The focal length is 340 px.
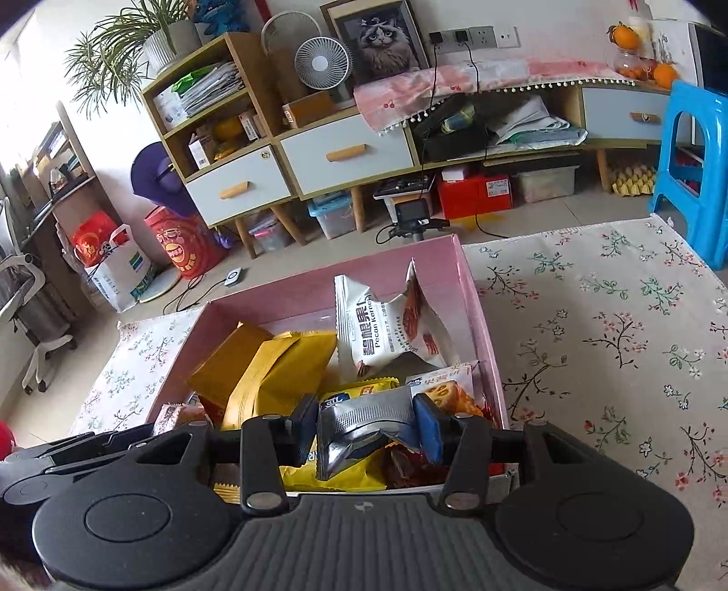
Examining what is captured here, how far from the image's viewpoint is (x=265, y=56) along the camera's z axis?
81.3cm

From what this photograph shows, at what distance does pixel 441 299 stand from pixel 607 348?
5.47 inches

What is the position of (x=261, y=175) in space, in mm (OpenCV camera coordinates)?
(-328, -460, 957)

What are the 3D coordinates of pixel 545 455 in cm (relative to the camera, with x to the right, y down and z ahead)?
(4.2, 3.2, 6.7)

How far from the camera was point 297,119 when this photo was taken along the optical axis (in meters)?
0.83

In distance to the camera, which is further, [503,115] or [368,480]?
[503,115]

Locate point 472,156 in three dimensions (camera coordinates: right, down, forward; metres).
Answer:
(0.303, -0.468, 0.844)

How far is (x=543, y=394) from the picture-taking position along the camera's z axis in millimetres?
187

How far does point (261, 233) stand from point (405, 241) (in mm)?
537

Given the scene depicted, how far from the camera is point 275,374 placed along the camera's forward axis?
0.21 m

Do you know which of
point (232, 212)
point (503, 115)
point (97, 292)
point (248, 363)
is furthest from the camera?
point (97, 292)

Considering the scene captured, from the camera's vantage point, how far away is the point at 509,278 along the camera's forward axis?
0.894 feet

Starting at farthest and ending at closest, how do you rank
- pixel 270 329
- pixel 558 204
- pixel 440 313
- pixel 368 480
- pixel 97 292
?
pixel 97 292 → pixel 558 204 → pixel 270 329 → pixel 440 313 → pixel 368 480

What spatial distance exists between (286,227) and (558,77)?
1.01 m

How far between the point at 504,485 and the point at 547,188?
1.06m

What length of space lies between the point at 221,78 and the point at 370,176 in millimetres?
557

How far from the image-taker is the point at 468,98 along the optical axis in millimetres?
747

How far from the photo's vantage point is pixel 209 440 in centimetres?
8.2

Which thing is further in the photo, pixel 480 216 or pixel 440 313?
pixel 480 216

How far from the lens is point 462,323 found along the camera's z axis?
247 mm

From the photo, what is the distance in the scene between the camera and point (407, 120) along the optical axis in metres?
0.80

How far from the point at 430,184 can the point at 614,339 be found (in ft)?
2.82

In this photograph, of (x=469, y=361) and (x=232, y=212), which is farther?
(x=232, y=212)
